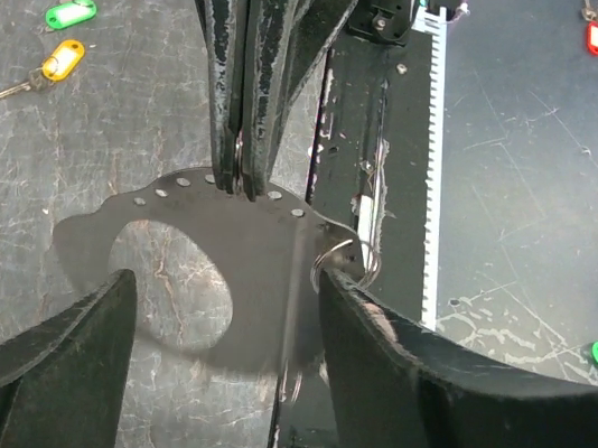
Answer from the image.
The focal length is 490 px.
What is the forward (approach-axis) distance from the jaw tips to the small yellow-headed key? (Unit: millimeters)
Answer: 314 millimeters
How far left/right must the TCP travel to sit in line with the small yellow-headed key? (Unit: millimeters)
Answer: left: 145 millimeters
